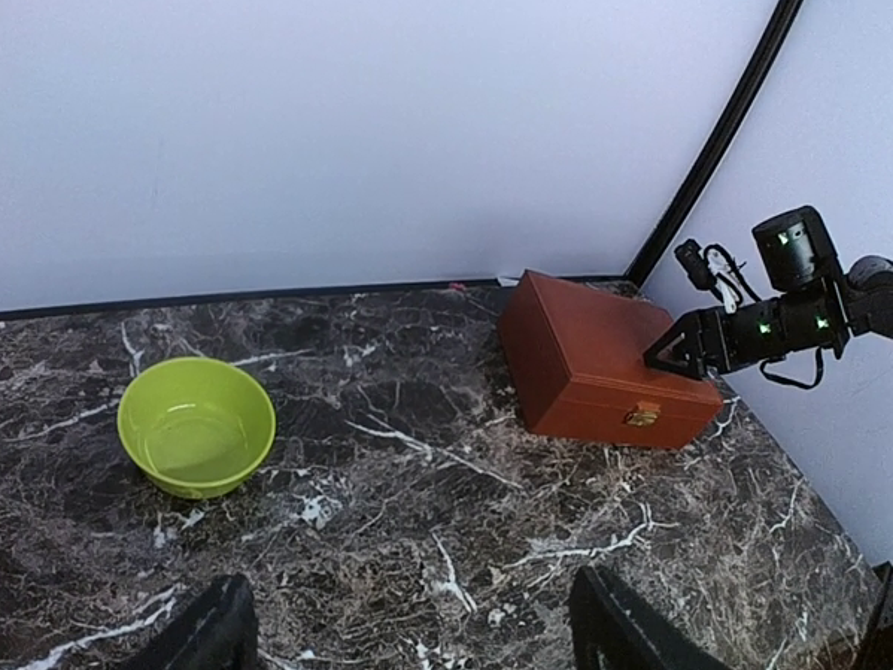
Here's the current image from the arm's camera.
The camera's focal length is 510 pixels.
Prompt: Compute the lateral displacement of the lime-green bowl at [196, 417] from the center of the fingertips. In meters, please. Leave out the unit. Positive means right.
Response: -0.17

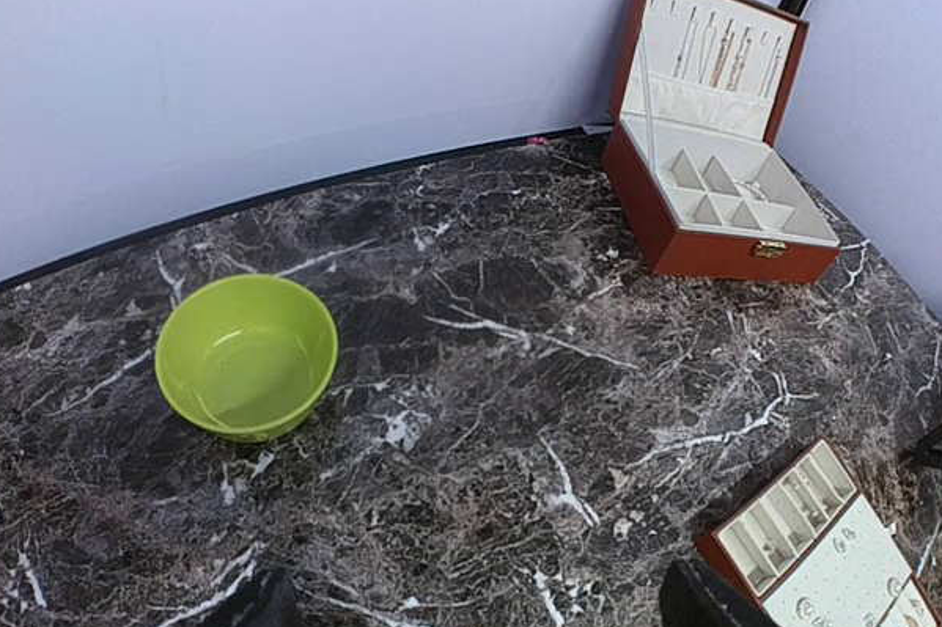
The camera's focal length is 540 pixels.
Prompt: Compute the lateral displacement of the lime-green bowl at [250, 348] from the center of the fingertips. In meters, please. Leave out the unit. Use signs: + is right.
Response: -0.15

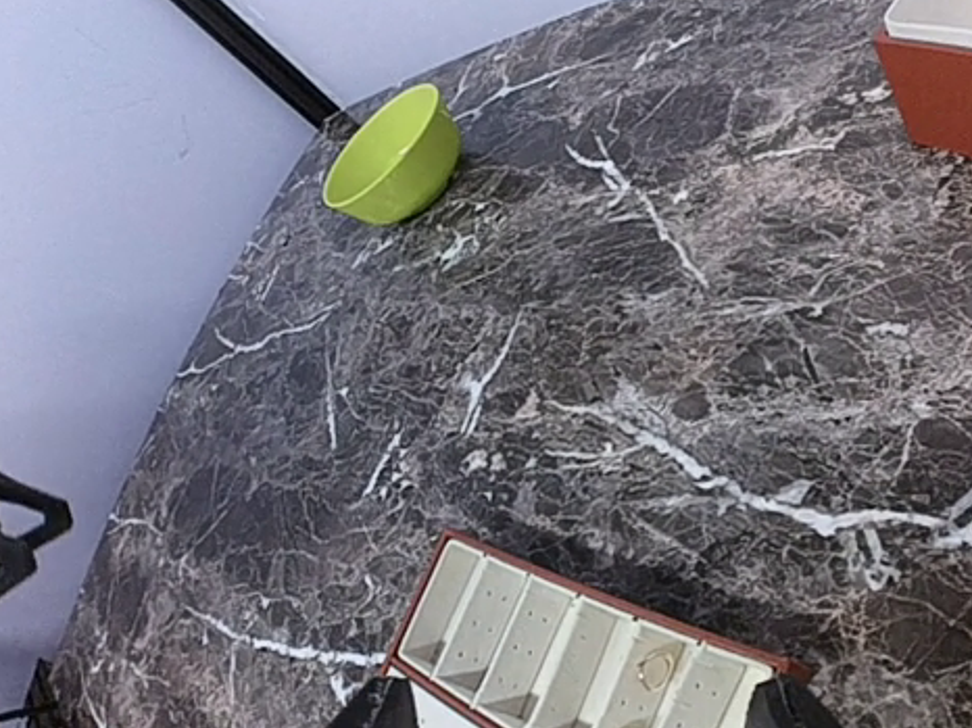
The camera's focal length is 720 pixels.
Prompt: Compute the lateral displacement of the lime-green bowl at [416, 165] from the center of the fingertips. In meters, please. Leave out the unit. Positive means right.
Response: -0.11

